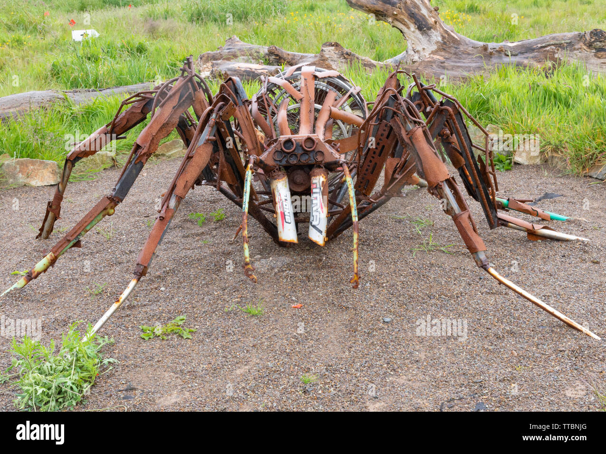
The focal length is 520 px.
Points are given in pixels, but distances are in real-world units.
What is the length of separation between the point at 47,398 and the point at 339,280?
178 centimetres

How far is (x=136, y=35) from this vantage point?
33.6 feet

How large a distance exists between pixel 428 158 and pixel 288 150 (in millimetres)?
739

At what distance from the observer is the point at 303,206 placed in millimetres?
3391

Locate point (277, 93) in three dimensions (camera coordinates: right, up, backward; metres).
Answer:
(-0.21, 1.11, -4.37)

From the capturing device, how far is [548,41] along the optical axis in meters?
7.13

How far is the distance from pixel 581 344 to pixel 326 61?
18.9 ft

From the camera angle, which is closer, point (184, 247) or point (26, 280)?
point (26, 280)

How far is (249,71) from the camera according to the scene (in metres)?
7.72

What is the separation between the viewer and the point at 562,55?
695cm

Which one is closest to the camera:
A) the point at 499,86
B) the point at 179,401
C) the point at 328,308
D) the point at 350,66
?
the point at 179,401

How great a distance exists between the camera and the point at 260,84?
6.76m

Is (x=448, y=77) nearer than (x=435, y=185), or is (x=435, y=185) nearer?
(x=435, y=185)

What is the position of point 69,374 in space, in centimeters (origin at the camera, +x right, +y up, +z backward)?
(-111, -70, -248)

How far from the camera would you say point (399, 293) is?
3279 millimetres

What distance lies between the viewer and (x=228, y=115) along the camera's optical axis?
294 centimetres

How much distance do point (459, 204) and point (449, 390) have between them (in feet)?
3.09

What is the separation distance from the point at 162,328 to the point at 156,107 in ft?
4.24

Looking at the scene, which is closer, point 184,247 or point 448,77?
point 184,247

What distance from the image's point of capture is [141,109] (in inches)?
138

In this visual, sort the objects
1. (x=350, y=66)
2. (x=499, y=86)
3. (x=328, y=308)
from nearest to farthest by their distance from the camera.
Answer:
(x=328, y=308), (x=499, y=86), (x=350, y=66)

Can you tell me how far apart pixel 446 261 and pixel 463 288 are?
38 centimetres

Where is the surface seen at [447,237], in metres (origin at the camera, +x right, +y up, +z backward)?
(1.13, -0.08, -4.09)
